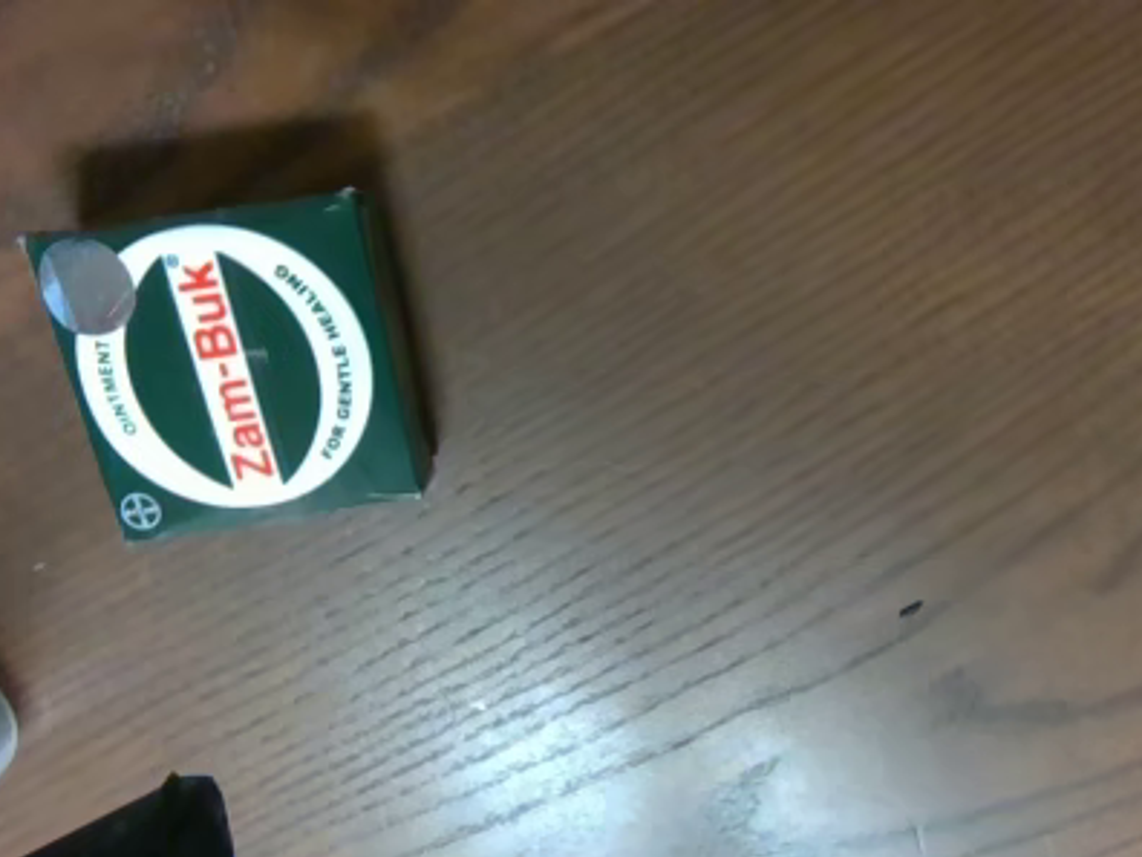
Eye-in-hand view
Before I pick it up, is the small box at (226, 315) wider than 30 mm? yes
